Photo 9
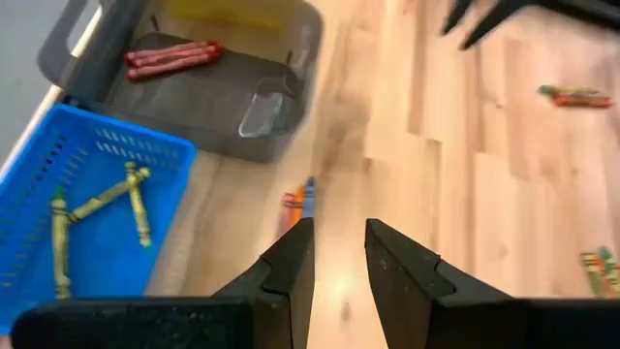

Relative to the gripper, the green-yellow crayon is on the left.
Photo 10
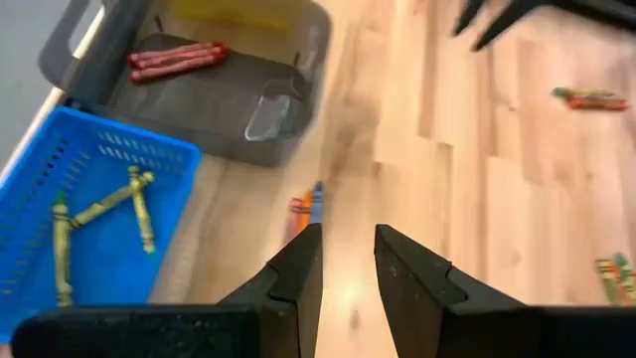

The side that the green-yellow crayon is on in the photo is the left.
